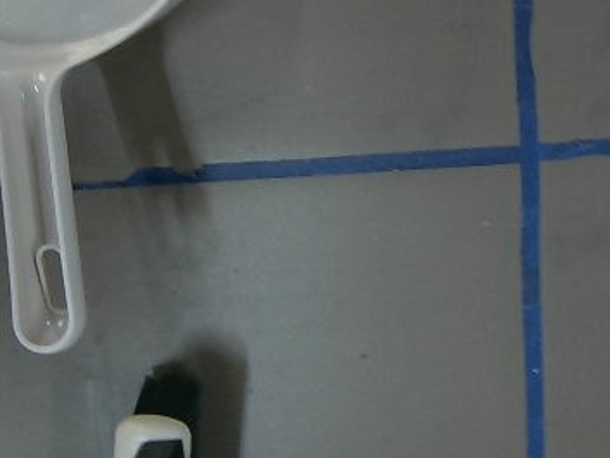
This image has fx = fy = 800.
**Any idea how far the surface at (470, 405) is from the surface at (261, 18) (centimeters)? Answer in JSON.**
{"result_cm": 24.4}

**does the surface at (396, 279) sit further than 83 centimeters away from the lens
Answer in JSON.**
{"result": false}

**distance camera the surface at (425, 445)
[centimeters] Answer in JSON.**
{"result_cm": 46.8}

**Ranking the surface at (431, 451) and the surface at (4, 146) by distance from the camera, which comes out farther? Answer in JSON.**
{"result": "surface at (431, 451)"}

**Which is nearer in depth, the surface at (261, 18) or the surface at (18, 439)? Answer in JSON.**
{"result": "surface at (261, 18)"}

**Please tell me the depth of the surface at (470, 405) as seen from the camera. [centimeters] Answer in JSON.**
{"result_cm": 45.8}

